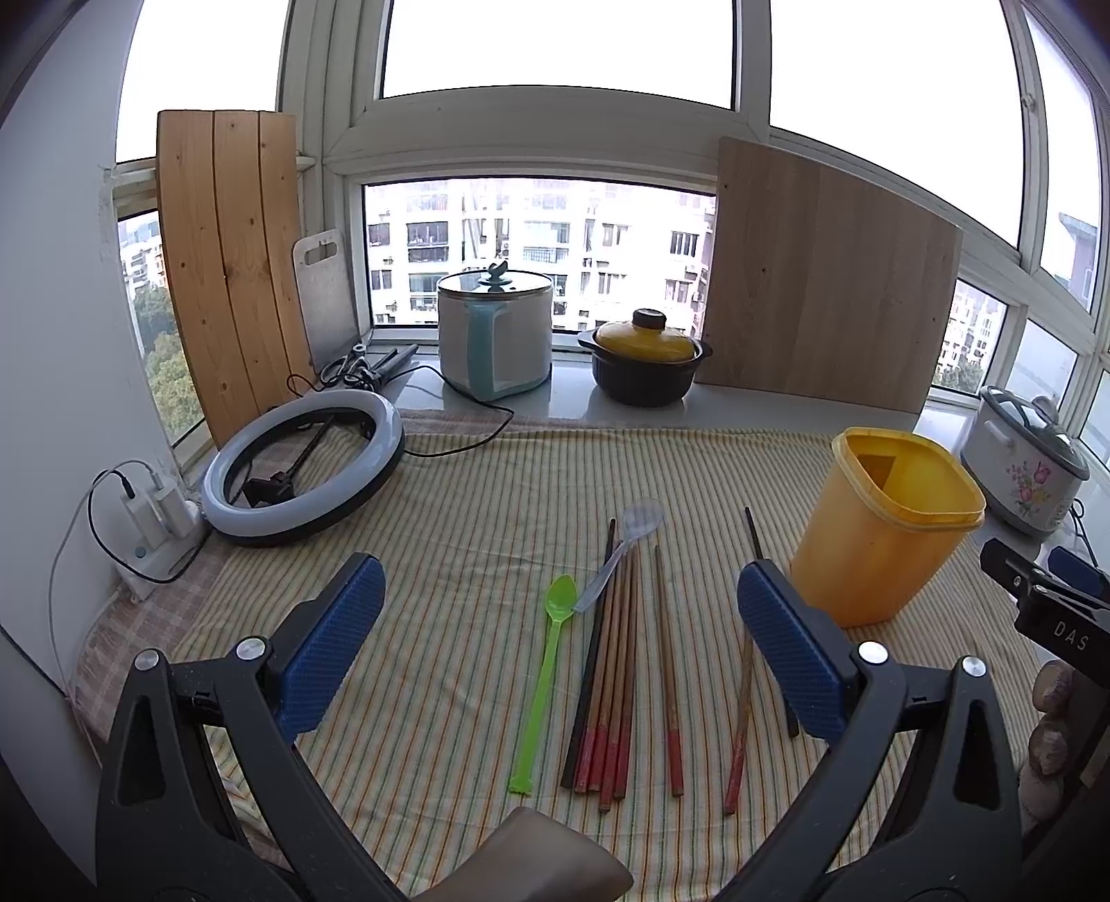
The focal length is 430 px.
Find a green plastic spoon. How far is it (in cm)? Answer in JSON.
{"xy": [564, 593], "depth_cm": 31.4}
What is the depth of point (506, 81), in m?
0.501
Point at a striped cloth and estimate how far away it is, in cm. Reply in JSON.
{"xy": [410, 753], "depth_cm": 20.0}
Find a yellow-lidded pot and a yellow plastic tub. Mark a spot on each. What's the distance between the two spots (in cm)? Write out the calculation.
Yellow-lidded pot: pixel (645, 339), depth ~ 56.5 cm
Yellow plastic tub: pixel (895, 508), depth ~ 20.4 cm
Offset in the image plane ~ 20.2 cm
Depth offset = 56.5 - 20.4 = 36.1 cm
Straight-line distance = sqrt(offset in the image plane**2 + depth offset**2) = sqrt(20.2**2 + 36.1**2) = 41.4 cm
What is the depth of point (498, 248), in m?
0.692
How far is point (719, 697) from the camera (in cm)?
24.2
